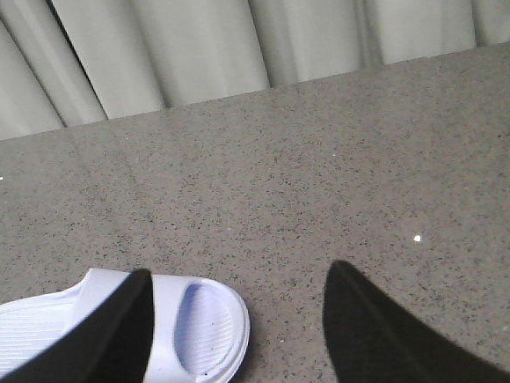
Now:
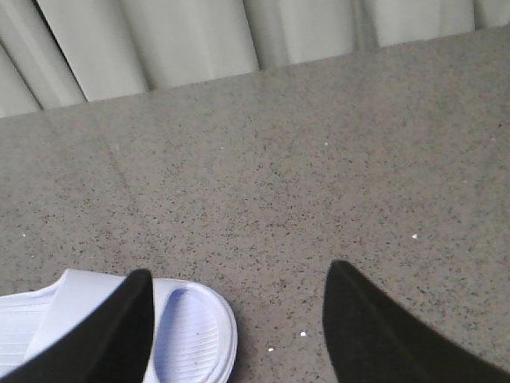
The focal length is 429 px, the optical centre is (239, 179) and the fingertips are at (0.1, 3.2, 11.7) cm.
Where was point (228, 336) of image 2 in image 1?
[241, 325]
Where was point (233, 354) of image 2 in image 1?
[246, 341]
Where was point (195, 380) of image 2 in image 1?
[212, 363]
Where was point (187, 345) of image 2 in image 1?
[204, 334]
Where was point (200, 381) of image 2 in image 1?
[216, 363]
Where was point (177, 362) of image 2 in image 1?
[195, 349]
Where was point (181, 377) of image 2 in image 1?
[199, 361]
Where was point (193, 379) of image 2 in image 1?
[210, 362]
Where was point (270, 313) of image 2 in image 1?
[281, 309]
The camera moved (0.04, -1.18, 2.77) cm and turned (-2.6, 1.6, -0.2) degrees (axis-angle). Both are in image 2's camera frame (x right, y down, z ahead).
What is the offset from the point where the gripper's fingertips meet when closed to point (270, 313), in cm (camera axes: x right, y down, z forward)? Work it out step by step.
In image 1: (281, 309)
Lens distortion: small
With the camera's turn undone = (281, 309) rotated by (2.6, -1.6, 0.2) degrees = (268, 288)
Disparity in y = 288 − 313 = -25 px
Pixels from centre = 288 − 179 = 109 px
Depth = (focal length × move down − pixels from centre × move ahead) ÷ disparity = (429 × (-1.18) − 109 × 2.77) ÷ (-25) = (-506.22 − 301.93) ÷ (-25) = -808.15 ÷ (-25) = 32.3 cm
Right of the camera = (x − centre x) × depth ÷ focal length = (270 − 239) × 32.3 ÷ 429 = 2.3 cm
Down from the camera = (y − centre y) × depth ÷ focal length = (313 − 179) × 32.3 ÷ 429 = 10.1 cm
Offset = (right, down, depth) − fingertips = (2.3, 10.1, 32.3) − (0.1, 3.2, 11.7) = (2.2, 6.9, 20.6) cm
Is that point where the fingertips would close? no
